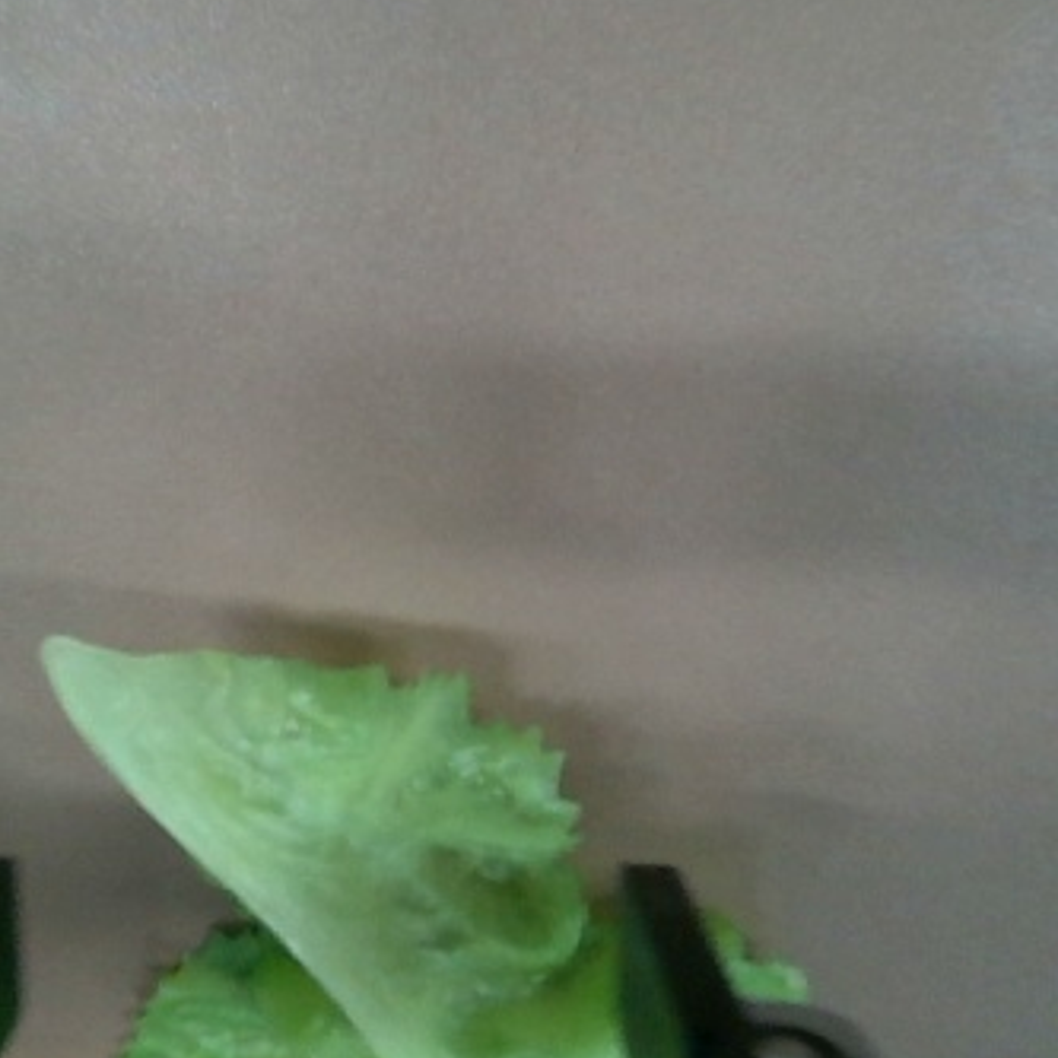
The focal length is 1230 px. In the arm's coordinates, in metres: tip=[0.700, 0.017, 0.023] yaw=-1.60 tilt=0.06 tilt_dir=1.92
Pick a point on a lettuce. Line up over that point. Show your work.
Lettuce: pixel (389, 1046)
Spot straight below the gripper: (327, 910)
Gap right in the picture ≈ 0.008 m
Gap up in the picture ≈ -0.014 m
Picture right, in the arm's axes = (cos(yaw), sin(yaw)) = (cos(-1.60), sin(-1.60)) = (-0.029, -1.000)
Picture up, in the arm's axes = (-sin(yaw), cos(yaw)) = (1.000, -0.029)
Move = gap right × picture right + gap up × picture up = 0.008 × (-0.029, -1.000) + (-0.014) × (1.000, -0.029) = (-0.014, -0.008) m
New position = tip + move = (0.700, 0.017) + (-0.014, -0.008) = (0.686, 0.009) m
Length of the move = √((-0.014)² + (-0.008)²) = 0.016 m
Lined up already (within 0.02 m)? 0.016 < 0.02, so yes
